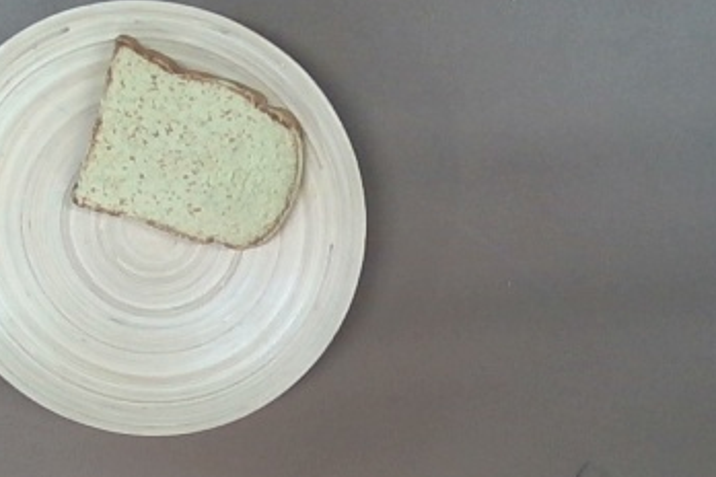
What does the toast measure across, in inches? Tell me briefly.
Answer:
5.6 inches or so.
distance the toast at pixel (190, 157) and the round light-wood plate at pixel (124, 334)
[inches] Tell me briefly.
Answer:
It comes to 5.6 inches.
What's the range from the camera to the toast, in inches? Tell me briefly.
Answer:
Around 21.2 inches.
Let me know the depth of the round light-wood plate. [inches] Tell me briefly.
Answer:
Approximately 23.5 inches.
